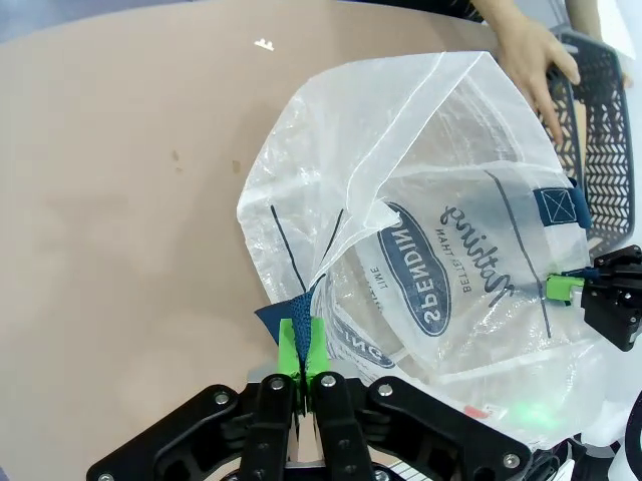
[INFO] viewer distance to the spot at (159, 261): 12.5 inches.
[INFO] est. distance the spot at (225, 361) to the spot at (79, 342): 5.9 inches.
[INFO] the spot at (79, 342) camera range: 11.3 inches.
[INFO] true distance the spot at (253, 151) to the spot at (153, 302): 6.9 inches.
